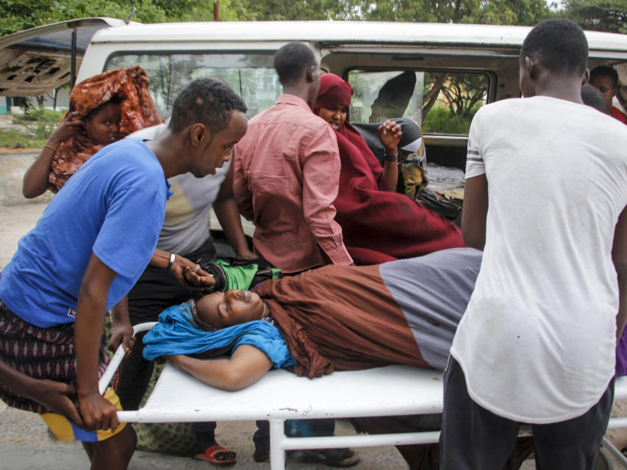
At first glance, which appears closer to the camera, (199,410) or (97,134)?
(199,410)

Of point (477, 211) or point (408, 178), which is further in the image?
point (408, 178)

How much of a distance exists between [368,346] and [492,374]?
62 centimetres

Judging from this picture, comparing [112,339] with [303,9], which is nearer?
[112,339]

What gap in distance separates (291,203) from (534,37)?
3.99 feet

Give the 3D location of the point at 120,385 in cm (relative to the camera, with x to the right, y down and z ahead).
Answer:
(-83, 65, 235)

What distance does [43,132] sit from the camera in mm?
14315

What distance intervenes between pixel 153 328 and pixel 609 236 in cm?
154

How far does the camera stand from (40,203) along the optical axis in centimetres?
809

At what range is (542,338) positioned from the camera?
1268 mm

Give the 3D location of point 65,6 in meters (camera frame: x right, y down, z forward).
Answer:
(-2.97, -2.74, 6.55)

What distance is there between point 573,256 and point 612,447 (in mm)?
1259

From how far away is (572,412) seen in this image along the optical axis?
132 centimetres

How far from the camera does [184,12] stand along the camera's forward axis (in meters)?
7.96

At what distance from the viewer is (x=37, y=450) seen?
8.52 feet

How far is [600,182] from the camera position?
1.25 m

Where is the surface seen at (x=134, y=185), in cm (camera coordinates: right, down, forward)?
(-45, -12, 137)

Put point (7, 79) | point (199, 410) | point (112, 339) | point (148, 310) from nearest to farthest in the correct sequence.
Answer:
point (199, 410) < point (112, 339) < point (148, 310) < point (7, 79)

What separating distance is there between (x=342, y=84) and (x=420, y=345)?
1.42m

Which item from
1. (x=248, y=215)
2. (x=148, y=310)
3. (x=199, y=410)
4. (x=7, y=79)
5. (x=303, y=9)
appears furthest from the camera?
(x=303, y=9)

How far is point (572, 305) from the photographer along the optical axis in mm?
1265

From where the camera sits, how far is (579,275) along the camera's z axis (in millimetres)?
1271

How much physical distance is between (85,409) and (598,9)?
1921cm
